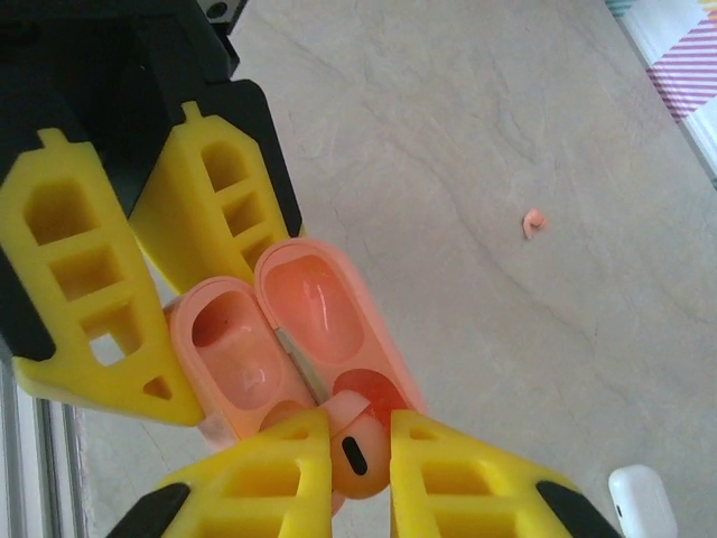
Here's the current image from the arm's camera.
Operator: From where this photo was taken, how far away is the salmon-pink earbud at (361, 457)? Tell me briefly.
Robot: The depth of the salmon-pink earbud at (361, 457) is 8.6 cm.
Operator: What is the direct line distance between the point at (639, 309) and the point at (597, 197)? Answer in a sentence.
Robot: From the point at (639, 309) to the point at (597, 197) it is 12.9 cm.
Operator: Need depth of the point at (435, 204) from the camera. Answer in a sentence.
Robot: By my estimate, the point at (435, 204) is 43.5 cm from the camera.
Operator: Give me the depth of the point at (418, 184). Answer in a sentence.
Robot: In camera coordinates, the point at (418, 184) has a depth of 43.9 cm.
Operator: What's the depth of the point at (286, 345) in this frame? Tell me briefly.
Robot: The scene depth at the point at (286, 345) is 9.9 cm.
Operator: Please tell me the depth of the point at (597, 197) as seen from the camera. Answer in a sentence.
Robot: The distance between the lens and the point at (597, 197) is 48.5 cm.
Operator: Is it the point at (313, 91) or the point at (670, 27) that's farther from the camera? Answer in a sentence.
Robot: Comparing the point at (670, 27) and the point at (313, 91), the more distant object is the point at (670, 27).
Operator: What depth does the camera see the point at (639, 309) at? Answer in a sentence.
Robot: Along the camera's viewing axis, the point at (639, 309) is 44.3 cm out.
